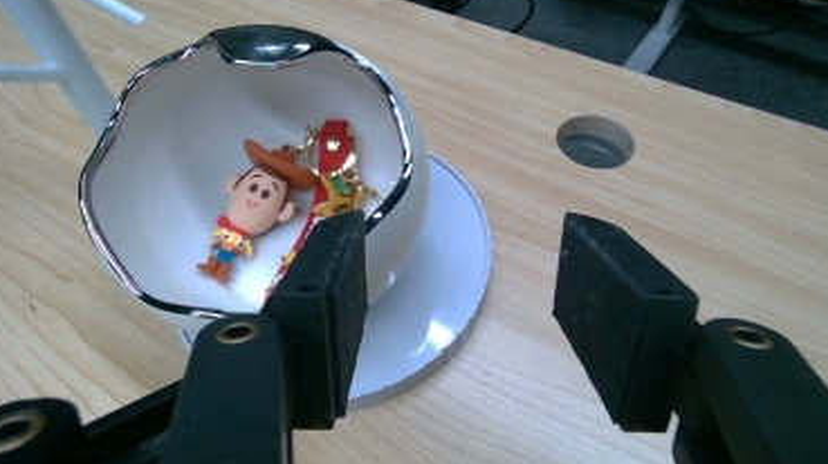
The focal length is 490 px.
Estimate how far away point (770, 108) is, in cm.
129.7
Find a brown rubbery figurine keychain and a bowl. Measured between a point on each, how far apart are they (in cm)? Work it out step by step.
Brown rubbery figurine keychain: pixel (261, 207), depth ~ 23.7 cm
Bowl: pixel (268, 99), depth ~ 24.8 cm
Difference in the image plane ~ 5.6 cm
Depth difference = 24.8 - 23.7 = 1.1 cm
Total distance = sqrt(difference in the image plane**2 + depth difference**2) = sqrt(5.6**2 + 1.1**2) = 5.7 cm
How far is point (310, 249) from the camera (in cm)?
9.1
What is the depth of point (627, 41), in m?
1.459
